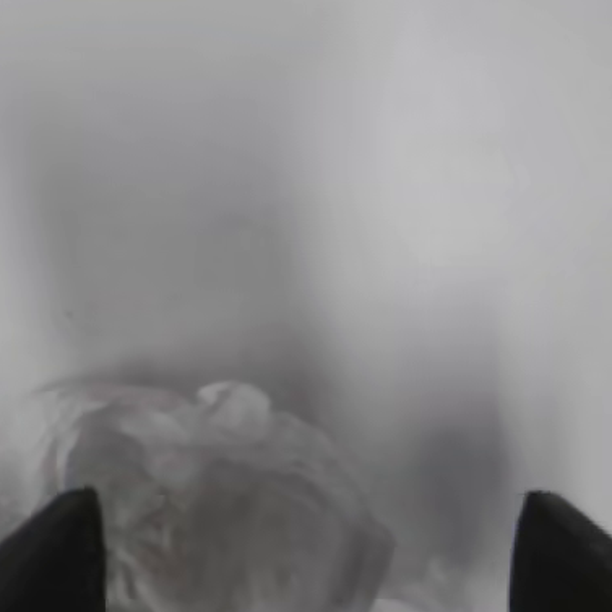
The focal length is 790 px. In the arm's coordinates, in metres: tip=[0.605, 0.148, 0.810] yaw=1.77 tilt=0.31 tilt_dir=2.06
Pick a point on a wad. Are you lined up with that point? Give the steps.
Wad: pixel (211, 530)
Where the gripper would land: (260, 473)
Error right in the image ≈ -0.009 m
Error up in the image ≈ -0.010 m
Image right, in the arm's axes = (cos(yaw), sin(yaw)) = (cos(1.77), sin(1.77)) = (-0.198, 0.980)
Image up, in the arm's axes = (-sin(yaw), cos(yaw)) = (-0.980, -0.198)
Move = error right × image right + error up × image up = -0.009 × (-0.198, 0.980) + (-0.010) × (-0.980, -0.198) = (0.012, -0.007) m
Target = tip + move = (0.605, 0.148) + (0.012, -0.007) = (0.617, 0.141) m
Length of the move = √(0.012² + (-0.007)²) = 0.014 m
Lined up (within 0.02 m)? 0.014 < 0.02, so yes
